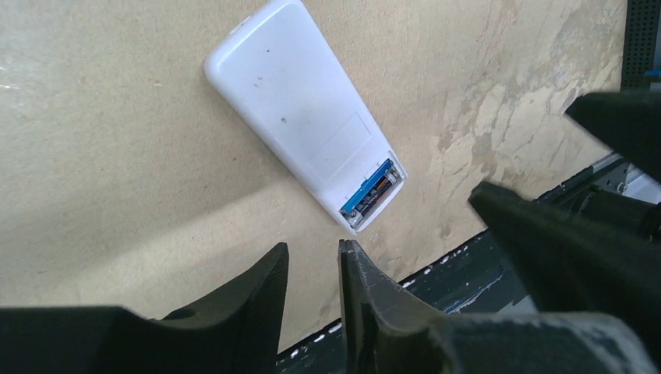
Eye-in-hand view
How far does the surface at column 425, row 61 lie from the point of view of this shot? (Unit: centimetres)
21.3 cm.

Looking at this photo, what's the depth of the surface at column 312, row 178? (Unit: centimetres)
17.7 cm.

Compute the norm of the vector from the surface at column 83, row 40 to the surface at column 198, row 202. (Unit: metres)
0.081 m.

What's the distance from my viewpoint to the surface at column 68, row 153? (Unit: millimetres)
134 mm.

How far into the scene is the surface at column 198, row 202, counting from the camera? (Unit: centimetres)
16.8 cm.

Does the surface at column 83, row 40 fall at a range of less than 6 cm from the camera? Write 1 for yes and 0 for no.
0

